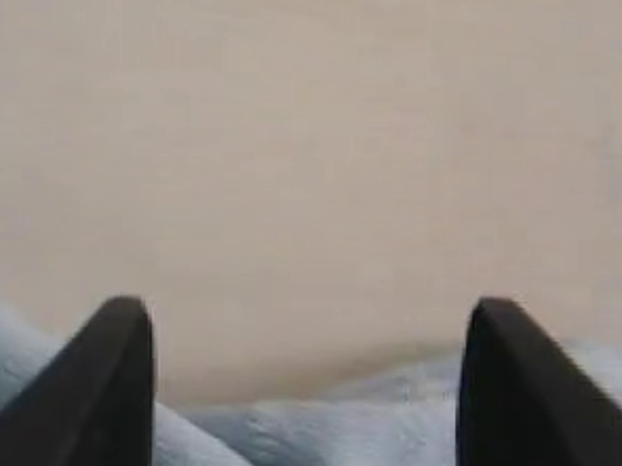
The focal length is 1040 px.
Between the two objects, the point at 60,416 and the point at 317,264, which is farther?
the point at 317,264

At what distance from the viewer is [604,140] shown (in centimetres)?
37.4

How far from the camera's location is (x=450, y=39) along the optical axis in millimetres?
372

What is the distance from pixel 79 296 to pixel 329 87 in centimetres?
10.9

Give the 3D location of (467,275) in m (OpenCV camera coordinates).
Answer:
(0.051, 0.014, 0.345)

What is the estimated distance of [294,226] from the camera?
0.334 metres

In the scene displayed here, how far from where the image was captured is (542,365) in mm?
102

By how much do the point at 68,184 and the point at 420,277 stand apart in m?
0.115

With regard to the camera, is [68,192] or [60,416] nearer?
[60,416]

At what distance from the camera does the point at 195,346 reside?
1.033 feet

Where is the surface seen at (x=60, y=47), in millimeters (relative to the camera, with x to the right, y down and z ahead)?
(-81, -60, 333)

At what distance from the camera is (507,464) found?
10.1 cm

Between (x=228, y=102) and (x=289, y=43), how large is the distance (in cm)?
3.2

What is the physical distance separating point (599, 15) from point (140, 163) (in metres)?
0.187

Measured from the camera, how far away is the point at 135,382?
0.342 feet

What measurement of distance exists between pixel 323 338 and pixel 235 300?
0.030m

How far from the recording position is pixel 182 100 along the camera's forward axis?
337mm

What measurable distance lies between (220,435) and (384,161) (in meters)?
0.107

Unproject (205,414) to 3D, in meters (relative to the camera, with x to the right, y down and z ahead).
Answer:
(-0.030, 0.050, 0.303)

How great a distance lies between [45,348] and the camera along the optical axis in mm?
283
